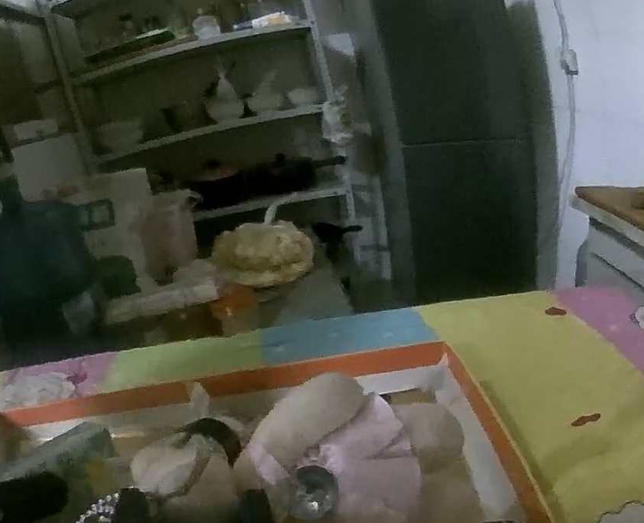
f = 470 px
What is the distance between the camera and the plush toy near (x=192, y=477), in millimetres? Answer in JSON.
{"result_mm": 110}
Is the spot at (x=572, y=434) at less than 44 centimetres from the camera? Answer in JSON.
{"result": true}
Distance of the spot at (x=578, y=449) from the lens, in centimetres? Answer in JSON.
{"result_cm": 22}
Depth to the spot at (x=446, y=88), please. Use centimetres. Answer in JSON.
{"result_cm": 171}
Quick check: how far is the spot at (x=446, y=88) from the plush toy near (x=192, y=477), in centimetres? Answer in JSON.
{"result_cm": 184}
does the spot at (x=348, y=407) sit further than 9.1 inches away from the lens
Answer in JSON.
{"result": false}
